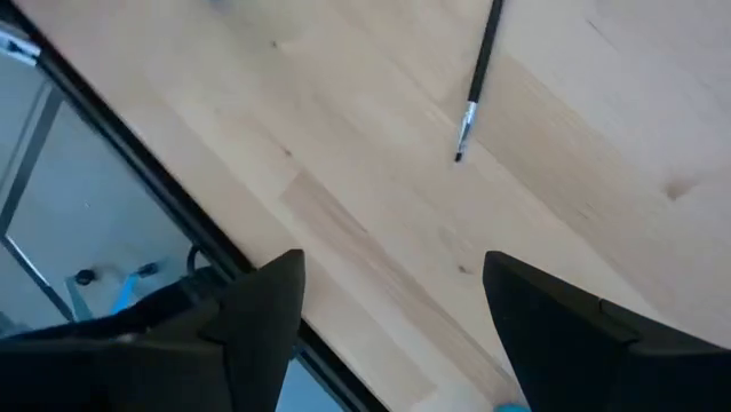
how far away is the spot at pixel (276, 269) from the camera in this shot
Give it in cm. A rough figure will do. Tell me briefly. 9 centimeters, roughly.
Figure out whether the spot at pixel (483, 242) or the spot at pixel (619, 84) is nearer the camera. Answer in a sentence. The spot at pixel (619, 84) is in front.
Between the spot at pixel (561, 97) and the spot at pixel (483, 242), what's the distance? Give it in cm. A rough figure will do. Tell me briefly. Roughly 9 centimeters.
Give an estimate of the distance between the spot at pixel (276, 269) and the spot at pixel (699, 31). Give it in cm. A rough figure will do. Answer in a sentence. That's roughly 23 centimeters.
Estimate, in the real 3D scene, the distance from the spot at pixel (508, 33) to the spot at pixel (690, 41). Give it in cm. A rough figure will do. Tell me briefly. Around 9 centimeters.
